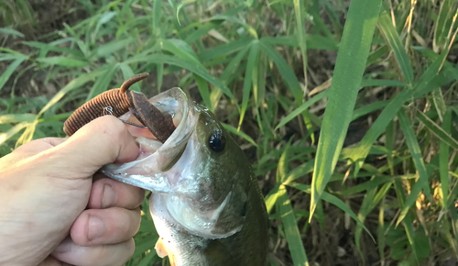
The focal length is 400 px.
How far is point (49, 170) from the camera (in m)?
0.271
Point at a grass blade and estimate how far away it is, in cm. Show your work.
Pixel: (396, 105)
Opposite edges: (350, 159), (446, 53)
Size in the image = sqrt((446 - 350)^2 + (159 - 53)^2) = 143 px
Actual size: about 13.8 cm
Distance from the camera = focal length * actual size / size in the image = 400 * 13.8 / 143 = 38.6 cm
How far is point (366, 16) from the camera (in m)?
0.227
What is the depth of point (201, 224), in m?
0.299
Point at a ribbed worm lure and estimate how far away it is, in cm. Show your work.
Pixel: (122, 107)
Opposite edges: (76, 109), (171, 116)
Size in the image = sqrt((171 - 76)^2 + (116 - 109)^2) = 95 px
Actual size: about 6.6 cm
Distance from the camera = focal length * actual size / size in the image = 400 * 6.6 / 95 = 27.8 cm
